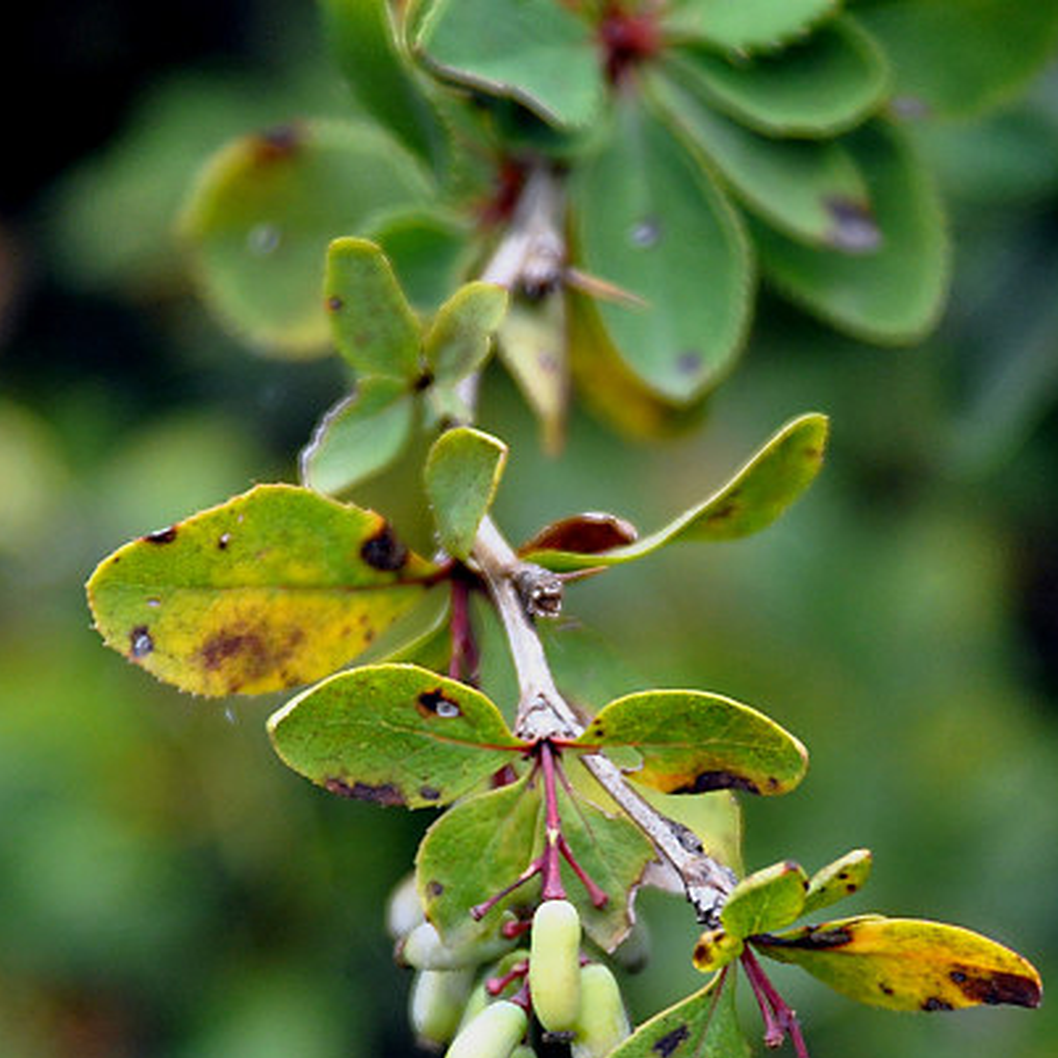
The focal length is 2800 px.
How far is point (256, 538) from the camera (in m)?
0.190
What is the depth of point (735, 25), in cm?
22.3
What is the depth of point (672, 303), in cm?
23.2
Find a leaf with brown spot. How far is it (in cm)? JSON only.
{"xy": [256, 593], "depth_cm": 19.2}
